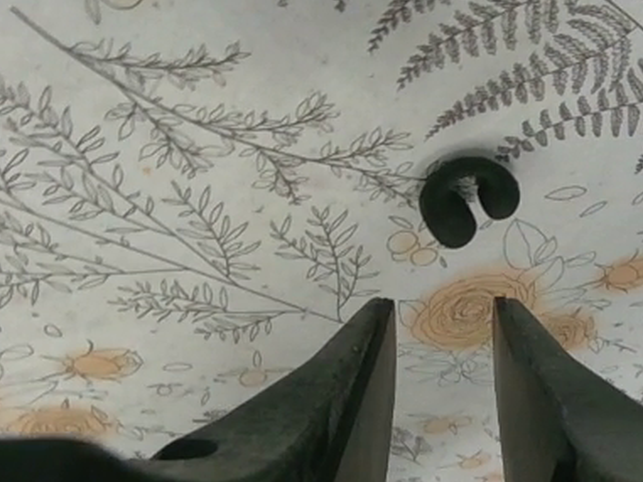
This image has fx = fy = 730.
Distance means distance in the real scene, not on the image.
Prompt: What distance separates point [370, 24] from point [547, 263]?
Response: 10.9 cm

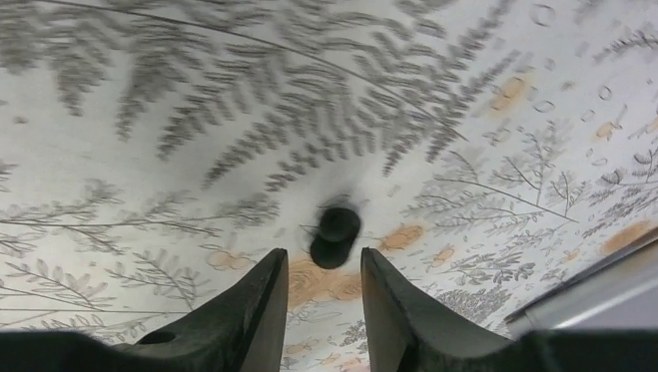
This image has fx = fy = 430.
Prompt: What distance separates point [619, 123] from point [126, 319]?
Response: 23.5 cm

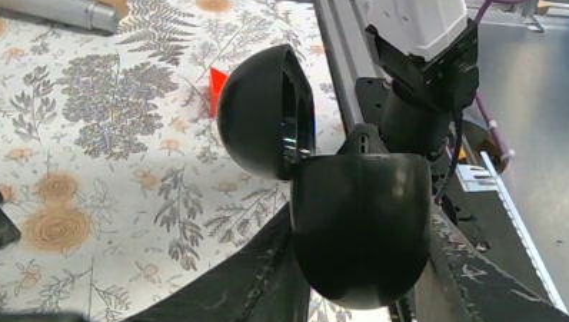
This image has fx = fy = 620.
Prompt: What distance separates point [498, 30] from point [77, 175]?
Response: 55.1 cm

